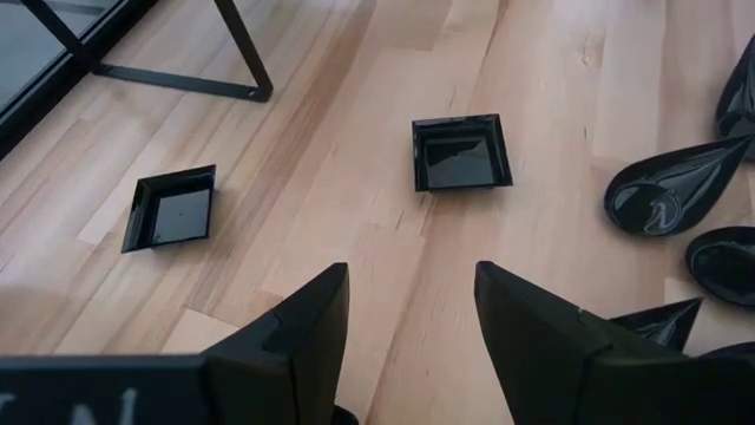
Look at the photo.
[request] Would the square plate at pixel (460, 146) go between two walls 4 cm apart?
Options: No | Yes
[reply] No
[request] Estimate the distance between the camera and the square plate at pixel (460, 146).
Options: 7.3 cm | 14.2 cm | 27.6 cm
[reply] 27.6 cm
